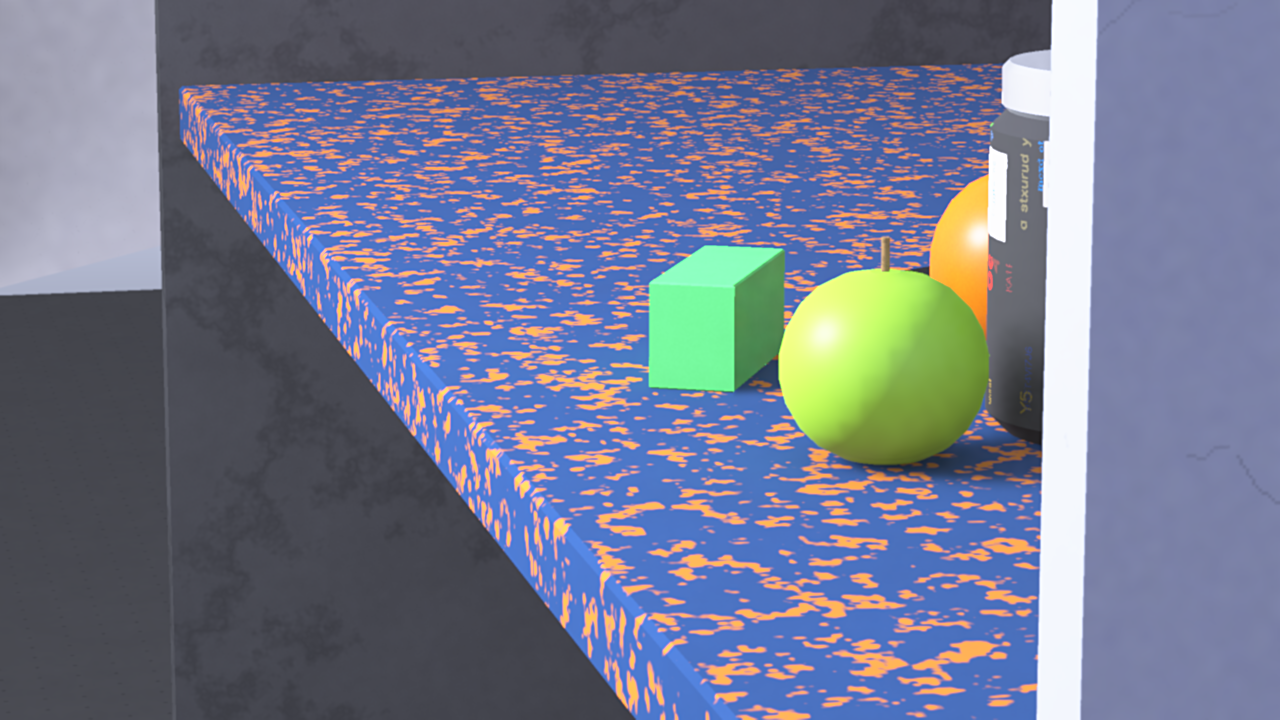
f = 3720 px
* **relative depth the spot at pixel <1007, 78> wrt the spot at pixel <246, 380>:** -0.90 meters
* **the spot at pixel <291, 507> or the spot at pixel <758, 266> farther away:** the spot at pixel <291, 507>
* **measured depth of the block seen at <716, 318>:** 1.19 meters
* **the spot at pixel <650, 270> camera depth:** 1.42 meters
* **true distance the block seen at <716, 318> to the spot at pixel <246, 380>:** 0.86 meters
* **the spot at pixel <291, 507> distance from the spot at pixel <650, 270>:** 0.66 meters
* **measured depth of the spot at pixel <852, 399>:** 1.07 meters
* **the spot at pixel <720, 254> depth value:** 1.25 meters
